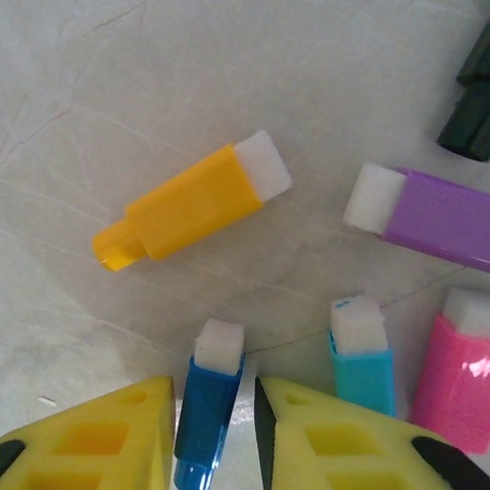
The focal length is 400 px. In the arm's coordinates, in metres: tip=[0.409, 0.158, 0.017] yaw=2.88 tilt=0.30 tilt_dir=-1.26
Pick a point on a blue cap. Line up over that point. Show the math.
Blue cap: at (208, 403)
Where the gripper would land: (216, 397)
Gap right in the image ≈ 0.000 m
Gap up in the image ≈ 0.005 m
Image right, in the arm's axes = (cos(yaw), sin(yaw)) = (cos(2.88), sin(2.88)) = (-0.966, 0.259)
Image up, in the arm's axes = (-sin(yaw), cos(yaw)) = (-0.259, -0.966)
Move = gap right * image right + gap up * image up = 0.000 * (-0.966, 0.259) + 0.005 * (-0.259, -0.966) = (-0.001, -0.005) m
Goal = tip + move = (0.409, 0.158) + (-0.001, -0.005) = (0.408, 0.153) m
Distance to move = sqrt((-0.001)^2 + (-0.005)^2) = 0.005 m
Already lined up (within 0.02 m)? 0.005 < 0.02, so yes
